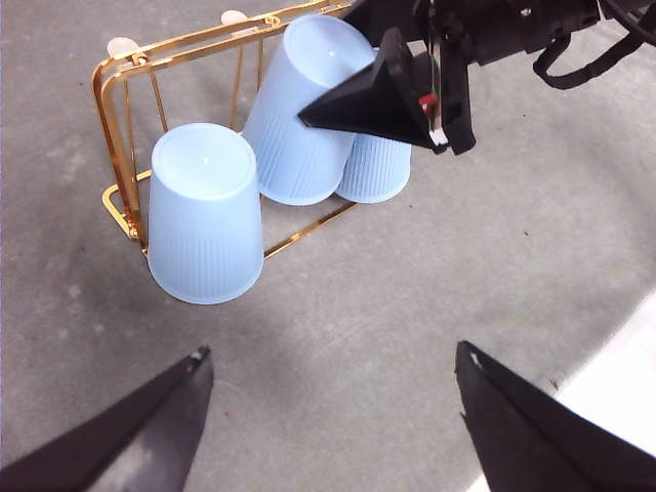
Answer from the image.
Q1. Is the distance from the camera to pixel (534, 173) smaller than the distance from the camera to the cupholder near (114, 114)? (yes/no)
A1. No

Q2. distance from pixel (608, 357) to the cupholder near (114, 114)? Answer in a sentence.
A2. Measured point to point, pixel (608, 357) and the cupholder near (114, 114) are 46.2 cm apart.

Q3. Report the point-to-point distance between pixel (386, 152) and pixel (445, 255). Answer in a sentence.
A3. In the real scene, pixel (386, 152) and pixel (445, 255) are separated by 14.0 cm, point to point.

